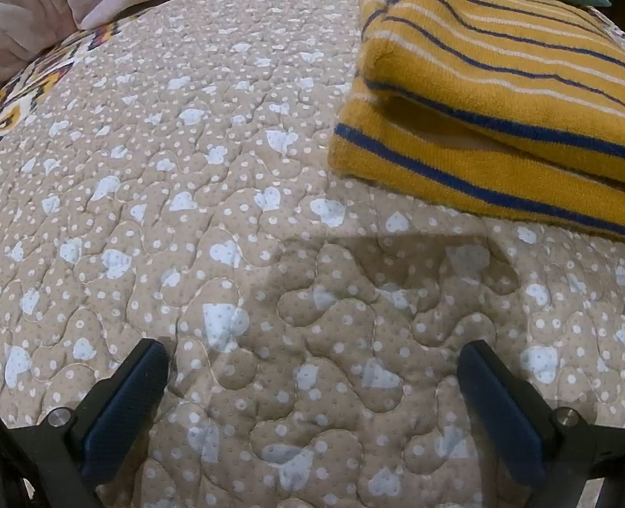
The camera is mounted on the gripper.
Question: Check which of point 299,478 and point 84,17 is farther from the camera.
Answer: point 84,17

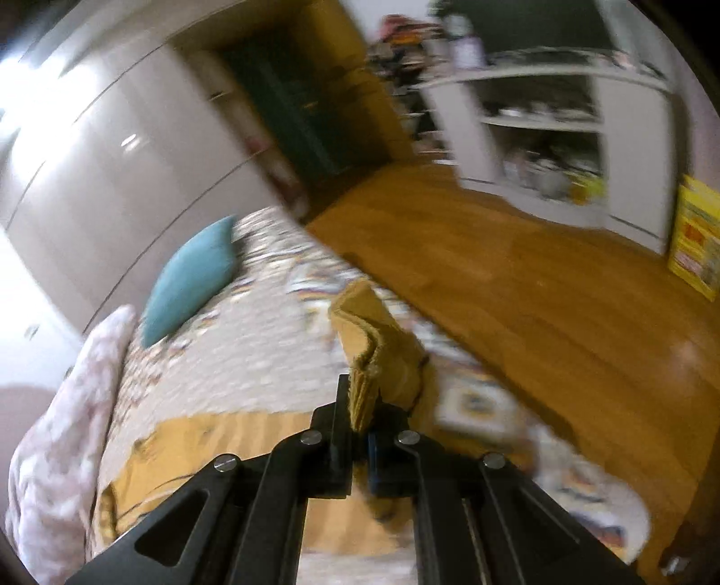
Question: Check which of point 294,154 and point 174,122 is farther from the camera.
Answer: point 294,154

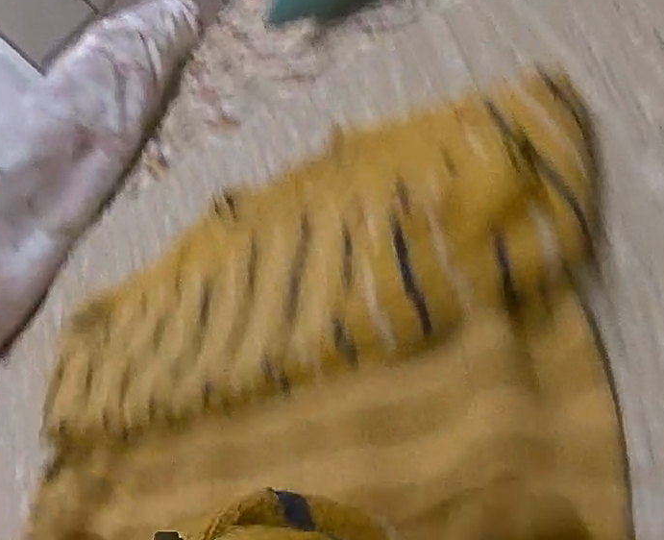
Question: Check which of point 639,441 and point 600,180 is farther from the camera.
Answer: point 600,180

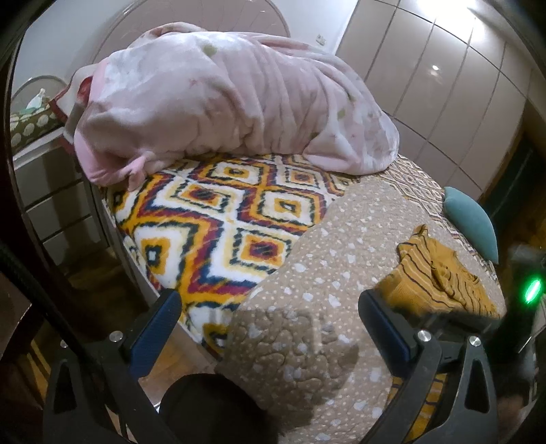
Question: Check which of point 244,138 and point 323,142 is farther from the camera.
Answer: point 323,142

